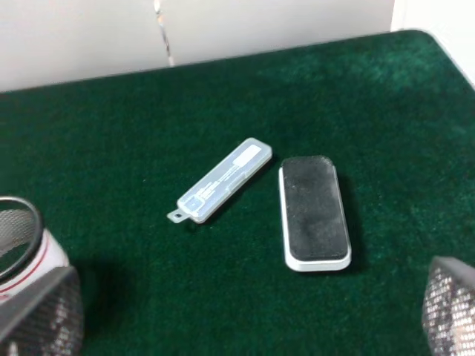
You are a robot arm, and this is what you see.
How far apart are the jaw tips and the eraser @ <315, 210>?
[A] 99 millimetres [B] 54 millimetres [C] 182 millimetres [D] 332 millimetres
D
